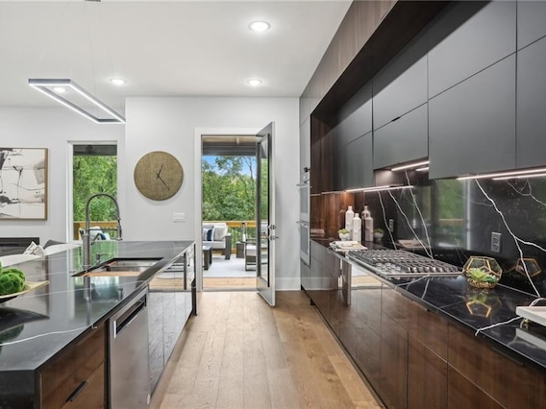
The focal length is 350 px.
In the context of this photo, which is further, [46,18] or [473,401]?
[46,18]

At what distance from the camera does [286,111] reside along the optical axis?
511cm

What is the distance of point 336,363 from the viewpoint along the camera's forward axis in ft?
9.15

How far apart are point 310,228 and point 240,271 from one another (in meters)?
2.81

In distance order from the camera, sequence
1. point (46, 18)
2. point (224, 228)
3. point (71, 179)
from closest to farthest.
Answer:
point (46, 18) → point (71, 179) → point (224, 228)

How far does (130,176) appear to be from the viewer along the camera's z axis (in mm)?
4921

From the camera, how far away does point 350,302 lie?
8.67 feet

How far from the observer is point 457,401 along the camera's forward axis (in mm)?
1333

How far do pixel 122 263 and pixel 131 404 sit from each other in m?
1.19

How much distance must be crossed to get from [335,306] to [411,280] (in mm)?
1299

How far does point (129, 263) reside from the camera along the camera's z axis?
2665 mm

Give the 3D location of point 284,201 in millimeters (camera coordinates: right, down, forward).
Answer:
(157, -49, 5074)

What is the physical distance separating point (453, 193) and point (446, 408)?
1.33 m

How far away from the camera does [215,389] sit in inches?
94.8

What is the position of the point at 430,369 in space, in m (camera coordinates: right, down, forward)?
(0.67, 0.71, 1.53)

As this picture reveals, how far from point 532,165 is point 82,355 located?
68.8 inches

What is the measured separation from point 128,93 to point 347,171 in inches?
128

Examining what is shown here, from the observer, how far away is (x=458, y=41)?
179 cm

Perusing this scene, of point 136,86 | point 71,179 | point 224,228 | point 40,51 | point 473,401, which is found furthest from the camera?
point 224,228

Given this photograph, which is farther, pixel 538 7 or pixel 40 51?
pixel 40 51

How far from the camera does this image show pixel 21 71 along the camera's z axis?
13.1 ft

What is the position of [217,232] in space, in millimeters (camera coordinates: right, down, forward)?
(-1349, 689, 8510)

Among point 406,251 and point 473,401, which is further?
point 406,251
